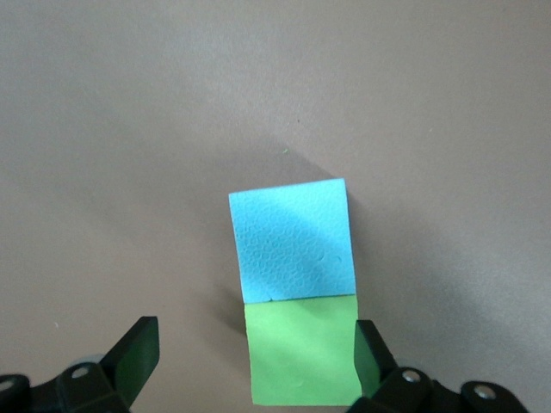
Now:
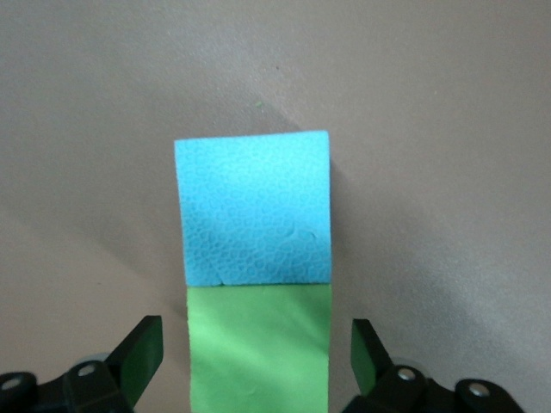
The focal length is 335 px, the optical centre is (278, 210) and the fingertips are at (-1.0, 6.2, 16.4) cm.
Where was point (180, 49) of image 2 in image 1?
[219, 113]
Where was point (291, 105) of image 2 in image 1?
[311, 149]
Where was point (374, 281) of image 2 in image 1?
[393, 290]
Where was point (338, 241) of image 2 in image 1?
[360, 258]
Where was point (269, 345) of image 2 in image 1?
[311, 346]
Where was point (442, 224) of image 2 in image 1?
[447, 237]
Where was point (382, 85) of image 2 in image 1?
[386, 128]
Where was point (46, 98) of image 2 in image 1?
[116, 160]
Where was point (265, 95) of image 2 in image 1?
[290, 143]
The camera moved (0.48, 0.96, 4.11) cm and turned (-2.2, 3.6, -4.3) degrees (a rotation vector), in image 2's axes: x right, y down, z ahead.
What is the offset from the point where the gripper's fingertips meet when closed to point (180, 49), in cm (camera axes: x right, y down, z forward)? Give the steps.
In image 1: (219, 113)
Lens distortion: small
Corrected for the turn = (219, 113) rotated by (2.2, -3.6, 4.3) degrees = (204, 92)
Shift in y = 92 - 49 = 43 px
Pixels from centre = 92 - 210 = -118 px
Depth = (focal length * move down - pixels from centre * move ahead) / shift = (335 * 0.96 - (-118) * 4.11) / 43 = (321.6 - (-484.98)) / 43 = 806.58 / 43 = 18.8 cm
Right of the camera = (x - centre x) * depth / focal length = (180 - 278) * 18.8 / 335 = -5.5 cm
Down from the camera = (y - centre y) * depth / focal length = (49 - 210) * 18.8 / 335 = -9.0 cm
From the fingertips = (right, down, depth) - fingertips = (-5.5, -9.0, 18.8) - (-1.0, 6.2, 16.4) = (-4.5, -15.2, 2.4) cm
Would closing now pinch that exact spot? no
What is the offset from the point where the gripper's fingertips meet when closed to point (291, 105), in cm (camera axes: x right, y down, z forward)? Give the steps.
In image 1: (311, 149)
Lens distortion: small
Corrected for the turn = (311, 149) rotated by (2.2, -3.6, 4.3) degrees = (295, 138)
Shift in y = 138 - 105 = 33 px
Pixels from centre = 138 - 210 = -72 px
Depth = (focal length * move down - pixels from centre * move ahead) / shift = (335 * 0.96 - (-72) * 4.11) / 33 = (321.6 - (-295.92)) / 33 = 617.52 / 33 = 18.7 cm
Right of the camera = (x - centre x) * depth / focal length = (291 - 278) * 18.7 / 335 = 0.7 cm
Down from the camera = (y - centre y) * depth / focal length = (105 - 210) * 18.7 / 335 = -5.9 cm
From the fingertips = (right, down, depth) - fingertips = (0.7, -5.9, 18.7) - (-1.0, 6.2, 16.4) = (1.7, -12.1, 2.3) cm
Would closing now pinch that exact spot? no
